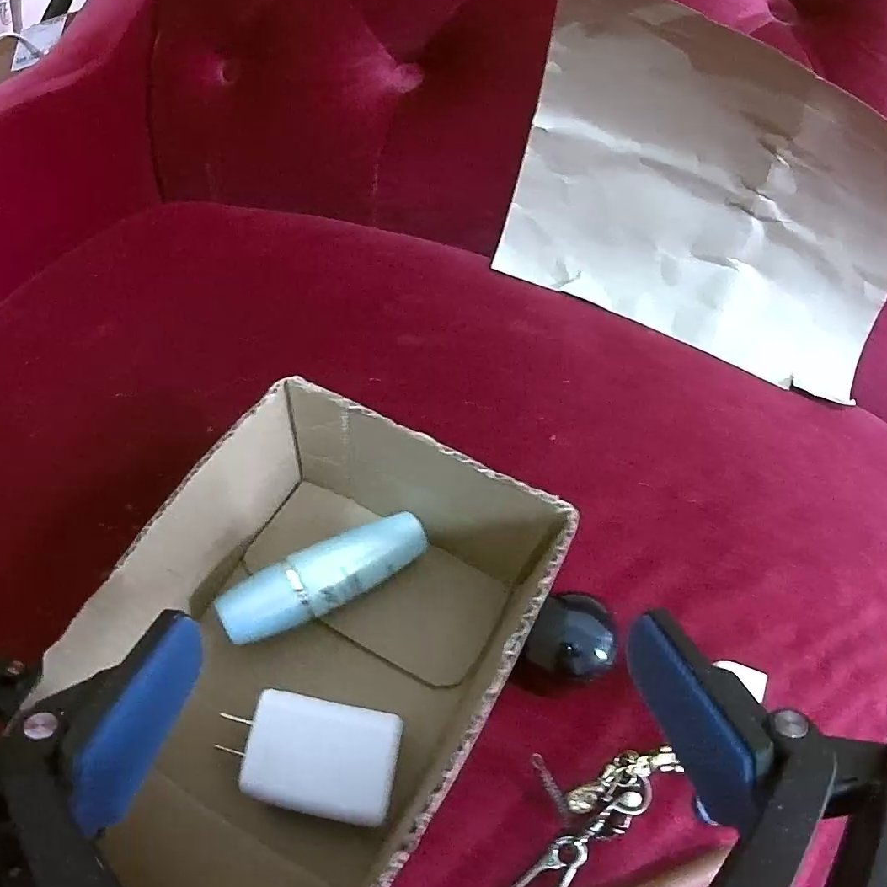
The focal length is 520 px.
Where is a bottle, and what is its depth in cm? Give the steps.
Position in the image: (328, 588)
Edge pixels: (307, 547), (338, 608)
Apparent span = √((338 - 307)² + (608 - 547)²) = 68 px
True span ≈ 2.6 cm
Distance = focal length × true span / apparent span = 520 × 2.6 / 68 = 19.9 cm
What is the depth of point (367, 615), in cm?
20.6
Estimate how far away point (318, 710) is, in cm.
15.9
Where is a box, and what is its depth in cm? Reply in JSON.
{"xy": [429, 462], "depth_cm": 18.4}
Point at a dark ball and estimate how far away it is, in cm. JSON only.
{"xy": [576, 643], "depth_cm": 17.2}
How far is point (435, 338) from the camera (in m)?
0.313
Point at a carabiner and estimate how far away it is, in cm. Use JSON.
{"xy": [597, 798], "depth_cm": 16.6}
